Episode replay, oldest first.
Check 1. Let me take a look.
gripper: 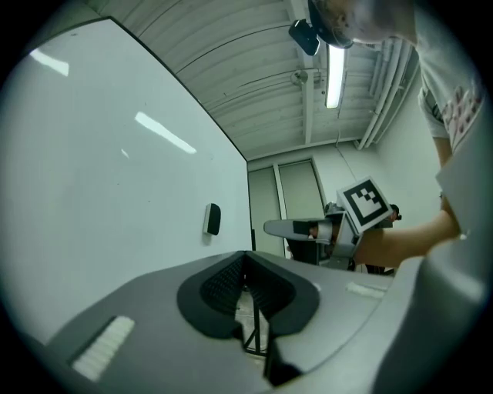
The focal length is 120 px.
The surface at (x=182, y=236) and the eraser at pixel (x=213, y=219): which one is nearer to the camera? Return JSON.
{"answer": "surface at (x=182, y=236)"}
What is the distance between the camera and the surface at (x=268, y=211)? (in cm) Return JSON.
{"answer_cm": 208.5}
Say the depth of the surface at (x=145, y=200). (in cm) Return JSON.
{"answer_cm": 20.4}
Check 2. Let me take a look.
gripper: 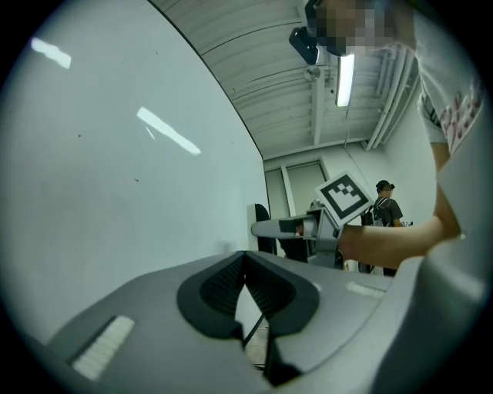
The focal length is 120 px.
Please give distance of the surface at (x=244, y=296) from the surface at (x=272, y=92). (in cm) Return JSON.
{"answer_cm": 187.7}
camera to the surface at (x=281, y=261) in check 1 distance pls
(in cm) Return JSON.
{"answer_cm": 7.7}
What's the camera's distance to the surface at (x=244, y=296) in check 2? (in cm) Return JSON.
{"answer_cm": 24.9}
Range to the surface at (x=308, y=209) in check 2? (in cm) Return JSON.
{"answer_cm": 179.2}
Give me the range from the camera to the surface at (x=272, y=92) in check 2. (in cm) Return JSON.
{"answer_cm": 116.9}
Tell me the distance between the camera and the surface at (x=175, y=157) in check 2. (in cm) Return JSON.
{"answer_cm": 15.4}
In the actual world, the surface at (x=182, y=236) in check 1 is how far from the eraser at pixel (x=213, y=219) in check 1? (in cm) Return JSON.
{"answer_cm": 12.3}
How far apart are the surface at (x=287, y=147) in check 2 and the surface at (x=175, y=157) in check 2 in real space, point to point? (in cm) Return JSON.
{"answer_cm": 220.8}
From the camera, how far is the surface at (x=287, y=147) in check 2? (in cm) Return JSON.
{"answer_cm": 199.4}
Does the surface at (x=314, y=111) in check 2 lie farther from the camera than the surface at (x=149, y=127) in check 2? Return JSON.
{"answer": true}
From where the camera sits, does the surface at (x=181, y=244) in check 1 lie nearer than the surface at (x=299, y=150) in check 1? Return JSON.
{"answer": true}
